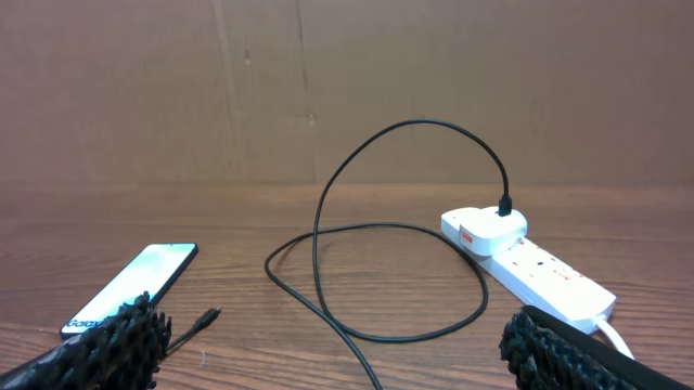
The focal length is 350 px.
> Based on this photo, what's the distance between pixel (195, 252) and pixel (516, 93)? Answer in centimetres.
53.0 cm.
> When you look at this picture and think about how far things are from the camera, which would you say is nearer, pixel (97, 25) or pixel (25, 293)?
Pixel (25, 293).
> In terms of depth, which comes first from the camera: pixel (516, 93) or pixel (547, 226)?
Pixel (547, 226).
